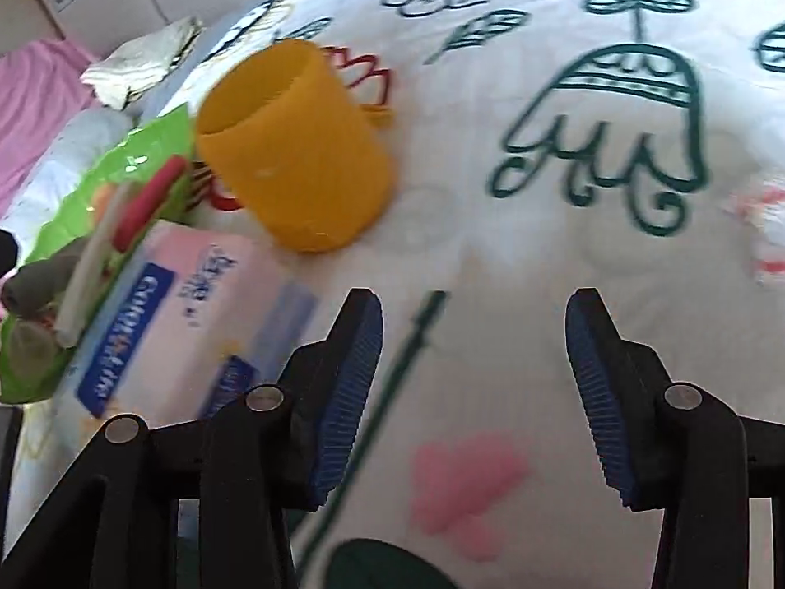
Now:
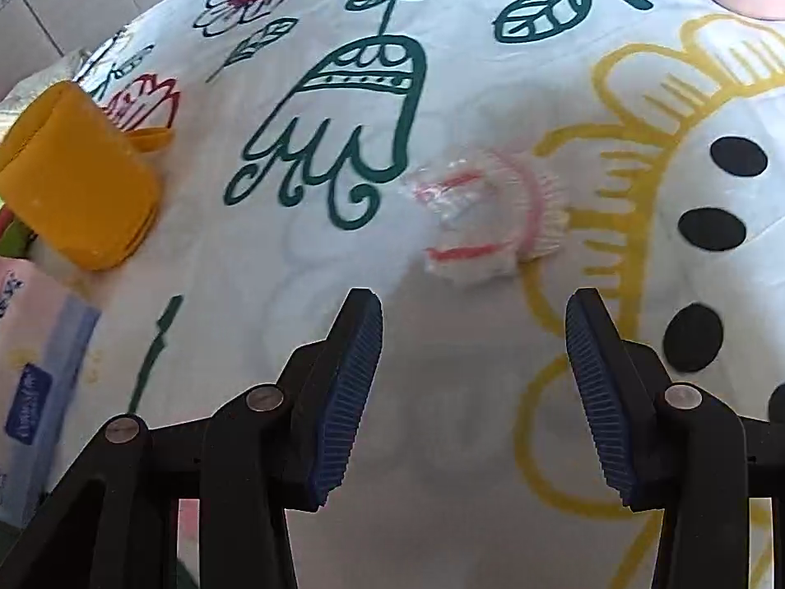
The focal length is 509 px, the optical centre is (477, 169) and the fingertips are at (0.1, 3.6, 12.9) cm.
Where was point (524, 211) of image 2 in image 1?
out of view
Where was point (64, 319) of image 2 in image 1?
[280, 307]
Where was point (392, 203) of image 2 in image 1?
[702, 213]
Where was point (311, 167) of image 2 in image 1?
[597, 168]
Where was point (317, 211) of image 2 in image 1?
[616, 214]
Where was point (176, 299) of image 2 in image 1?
[438, 295]
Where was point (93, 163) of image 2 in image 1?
[335, 137]
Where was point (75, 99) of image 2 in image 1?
[326, 62]
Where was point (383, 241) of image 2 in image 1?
[700, 250]
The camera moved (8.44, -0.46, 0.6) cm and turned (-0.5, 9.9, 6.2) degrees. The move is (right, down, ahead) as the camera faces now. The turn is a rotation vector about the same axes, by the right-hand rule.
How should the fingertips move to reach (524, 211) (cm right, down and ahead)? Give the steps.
Match in image 1: out of view, so can't triangulate
Depth ≈ 16.2 cm
Right of the camera = (x − centre x) × depth ÷ focal length = (524 − 477) × 16.2 ÷ 509 = 1.5 cm
Down from the camera = (y − centre y) × depth ÷ focal length = (211 − 169) × 16.2 ÷ 509 = 1.3 cm
From the fingertips = (right, down, depth) − fingertips = (1.5, 1.3, 16.2) − (0.1, 3.6, 12.9) = (1.4, -2.3, 3.3) cm
If I closed now, would that point be between the fingertips? no
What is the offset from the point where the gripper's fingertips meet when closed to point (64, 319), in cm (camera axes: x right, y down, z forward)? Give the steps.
Match in image 1: (280, 307)
Lens distortion: too large to triangulate
Depth ≈ 16.7 cm
Right of the camera ≈ -18.9 cm
Down from the camera ≈ 6.9 cm
From the fingertips = (right, down, depth) − fingertips = (-18.9, 6.9, 16.7) − (0.1, 3.6, 12.9) = (-19.0, 3.3, 3.8) cm
If I closed now, would that point be between the fingertips? no
